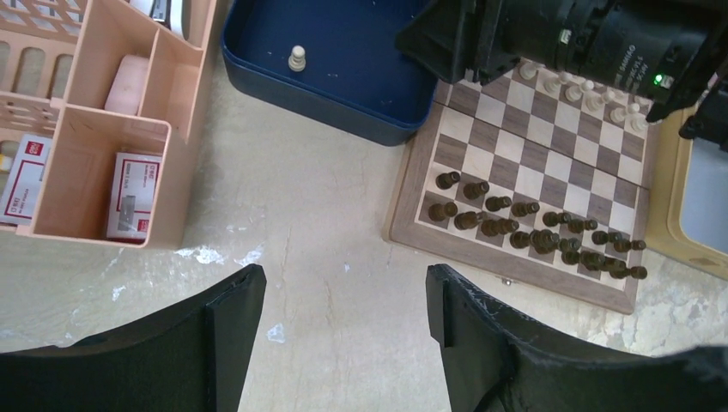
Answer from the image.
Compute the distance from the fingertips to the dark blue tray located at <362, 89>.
0.267 metres away.
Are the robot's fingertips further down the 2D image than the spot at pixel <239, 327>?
No.
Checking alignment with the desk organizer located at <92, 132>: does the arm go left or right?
The answer is left.
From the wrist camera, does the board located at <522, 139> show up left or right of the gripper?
Pretty sure it's right.
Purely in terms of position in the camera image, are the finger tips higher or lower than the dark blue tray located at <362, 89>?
In the camera image, the finger tips appear lower than the dark blue tray located at <362, 89>.
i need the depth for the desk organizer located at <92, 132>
The desk organizer located at <92, 132> sits about 0.261 metres away.
